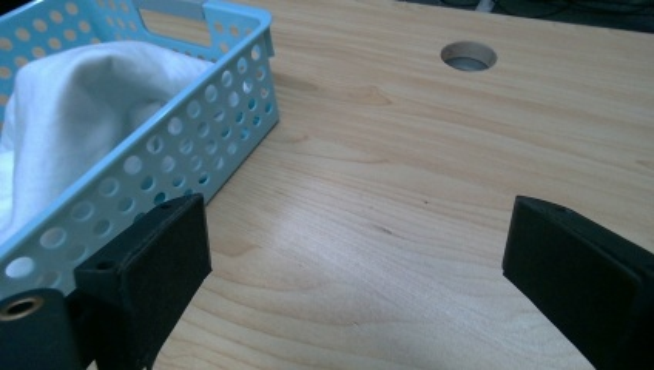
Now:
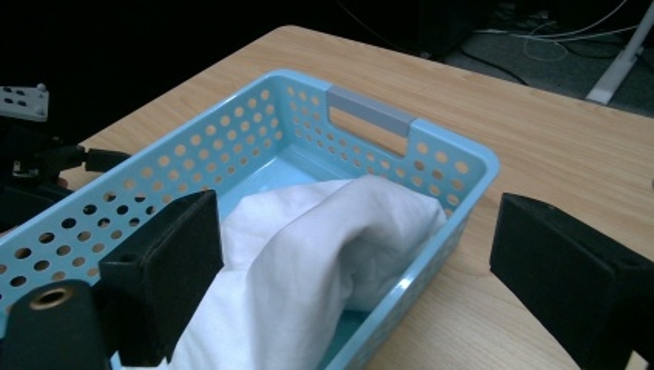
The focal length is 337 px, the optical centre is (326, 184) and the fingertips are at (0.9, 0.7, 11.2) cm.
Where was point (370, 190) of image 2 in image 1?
[140, 46]
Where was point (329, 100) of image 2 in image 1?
[136, 2]
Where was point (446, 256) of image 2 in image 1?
[267, 130]
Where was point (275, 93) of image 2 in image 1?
[86, 8]
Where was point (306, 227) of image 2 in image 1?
[42, 63]
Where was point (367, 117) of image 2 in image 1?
[170, 10]
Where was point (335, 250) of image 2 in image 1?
[70, 73]
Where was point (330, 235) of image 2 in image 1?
[65, 62]
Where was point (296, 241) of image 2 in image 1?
[32, 75]
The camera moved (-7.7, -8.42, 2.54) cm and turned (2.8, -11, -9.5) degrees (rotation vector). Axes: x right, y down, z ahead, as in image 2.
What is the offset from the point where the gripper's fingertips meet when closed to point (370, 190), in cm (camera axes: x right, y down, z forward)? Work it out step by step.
In image 1: (140, 46)
Lens distortion: small
With the camera's turn undone = (140, 46) rotated by (-2.8, 11, 9.5) degrees = (240, 53)
Shift in y = 53 - 190 = -137 px
Pixels from centre = 53 - 184 = -131 px
Depth = (focal length * move down - pixels from centre * move ahead) / shift = (337 * (-8.42) - (-131) * 2.54) / (-137) = (-2837.54 - (-332.74)) / (-137) = -2504.8 / (-137) = 18.3 cm
Right of the camera = (x - centre x) * depth / focal length = (370 - 326) * 18.3 / 337 = 2.4 cm
Down from the camera = (y - centre y) * depth / focal length = (190 - 184) * 18.3 / 337 = 0.3 cm
From the fingertips = (right, down, depth) - fingertips = (2.4, 0.3, 18.3) - (0.9, 0.7, 11.2) = (1.5, -0.4, 7.1) cm
Between the fingers? no
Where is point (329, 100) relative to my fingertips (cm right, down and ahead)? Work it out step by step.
In image 1: (136, 2)
Lens distortion: small
With the camera's turn undone = (136, 2) rotated by (-2.8, 11, 9.5) degrees = (244, 14)
Shift in y = 14 - 100 = -86 px
Pixels from centre = 14 - 184 = -170 px
Depth = (focal length * move down - pixels from centre * move ahead) / shift = (337 * (-8.42) - (-170) * 2.54) / (-86) = (-2837.54 - (-431.8)) / (-86) = -2405.74 / (-86) = 28.0 cm
Right of the camera = (x - centre x) * depth / focal length = (329 - 326) * 28.0 / 337 = 0.2 cm
Down from the camera = (y - centre y) * depth / focal length = (100 - 184) * 28.0 / 337 = -7.0 cm
From the fingertips = (right, down, depth) - fingertips = (0.2, -7.0, 28.0) - (0.9, 0.7, 11.2) = (-0.7, -7.7, 16.8) cm
Between the fingers? no
